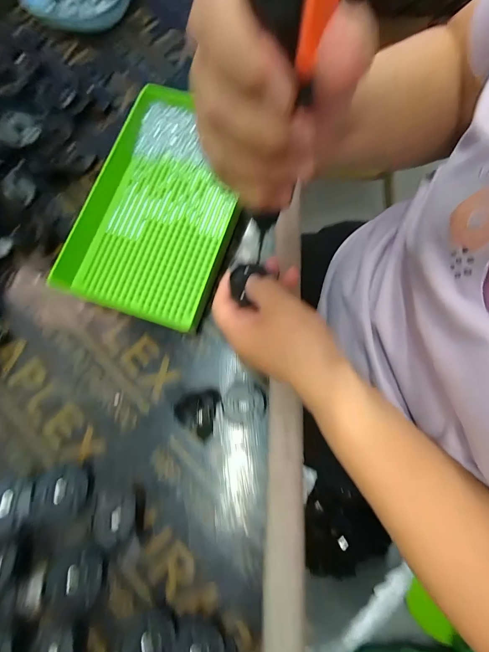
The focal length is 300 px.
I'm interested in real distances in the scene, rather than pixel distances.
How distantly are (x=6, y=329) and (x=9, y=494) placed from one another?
15.7cm

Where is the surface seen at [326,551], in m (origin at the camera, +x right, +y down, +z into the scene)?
(0.172, 0.473, 0.623)

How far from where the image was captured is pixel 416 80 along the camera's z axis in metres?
0.260

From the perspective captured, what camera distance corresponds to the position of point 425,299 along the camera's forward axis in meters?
0.225

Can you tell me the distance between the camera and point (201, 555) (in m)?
0.259

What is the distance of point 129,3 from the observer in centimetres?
39.9

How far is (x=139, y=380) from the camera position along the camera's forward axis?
0.971ft

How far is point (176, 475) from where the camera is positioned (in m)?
0.276

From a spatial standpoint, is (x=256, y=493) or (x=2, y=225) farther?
(x=2, y=225)

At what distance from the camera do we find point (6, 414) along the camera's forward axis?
289 mm

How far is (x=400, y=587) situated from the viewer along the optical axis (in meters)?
0.352

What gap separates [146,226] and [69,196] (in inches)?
4.37

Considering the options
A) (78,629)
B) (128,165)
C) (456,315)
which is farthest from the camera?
(128,165)

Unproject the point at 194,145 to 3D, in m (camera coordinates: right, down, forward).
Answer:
(-0.057, -0.205, 0.337)

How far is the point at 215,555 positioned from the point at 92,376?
0.658 feet

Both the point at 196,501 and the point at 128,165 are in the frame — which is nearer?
the point at 196,501

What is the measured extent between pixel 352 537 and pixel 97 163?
82.8 centimetres

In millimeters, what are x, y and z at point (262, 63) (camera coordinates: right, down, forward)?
(7, -103, 117)

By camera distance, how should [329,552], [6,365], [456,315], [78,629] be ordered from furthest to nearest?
[329,552] → [6,365] → [78,629] → [456,315]

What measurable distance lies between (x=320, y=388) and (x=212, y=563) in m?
0.187

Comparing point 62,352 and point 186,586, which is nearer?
point 186,586

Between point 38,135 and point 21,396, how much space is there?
0.976 feet

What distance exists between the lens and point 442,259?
204 millimetres
